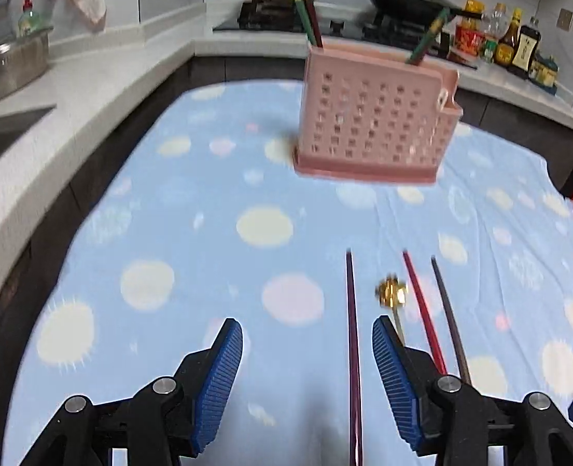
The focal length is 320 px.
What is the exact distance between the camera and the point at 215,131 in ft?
1.353

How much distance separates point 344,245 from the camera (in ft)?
0.950

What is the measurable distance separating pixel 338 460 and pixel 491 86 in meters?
0.894

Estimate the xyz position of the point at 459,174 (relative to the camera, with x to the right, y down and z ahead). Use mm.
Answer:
(243, -85, 399)

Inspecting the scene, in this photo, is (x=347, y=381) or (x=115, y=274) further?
(x=115, y=274)

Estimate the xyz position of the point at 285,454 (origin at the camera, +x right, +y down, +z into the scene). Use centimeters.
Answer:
(-0.3, 13.7, 16.4)

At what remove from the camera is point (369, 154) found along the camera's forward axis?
0.345 metres

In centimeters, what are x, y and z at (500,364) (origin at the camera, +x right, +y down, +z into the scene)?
(17.8, 11.0, 20.7)

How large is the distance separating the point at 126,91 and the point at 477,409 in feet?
1.695

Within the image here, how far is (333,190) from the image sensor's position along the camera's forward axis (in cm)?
34.5

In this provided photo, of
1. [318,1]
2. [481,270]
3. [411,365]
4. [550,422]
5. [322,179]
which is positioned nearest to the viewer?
[550,422]

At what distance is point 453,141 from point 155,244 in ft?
1.565

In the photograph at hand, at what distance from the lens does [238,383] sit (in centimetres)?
19.6

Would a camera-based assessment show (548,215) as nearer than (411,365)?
No

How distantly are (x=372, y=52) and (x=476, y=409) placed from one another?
35.5 cm

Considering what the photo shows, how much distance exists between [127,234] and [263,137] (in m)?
0.219

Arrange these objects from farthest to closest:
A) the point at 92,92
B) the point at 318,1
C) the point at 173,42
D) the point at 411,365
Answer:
the point at 318,1 > the point at 173,42 > the point at 92,92 > the point at 411,365

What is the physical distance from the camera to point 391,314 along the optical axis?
241 millimetres

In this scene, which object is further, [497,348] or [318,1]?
[318,1]

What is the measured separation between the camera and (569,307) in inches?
9.70

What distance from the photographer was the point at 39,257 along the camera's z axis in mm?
259

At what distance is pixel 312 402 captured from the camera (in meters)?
0.190

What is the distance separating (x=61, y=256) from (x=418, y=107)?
16.81 inches
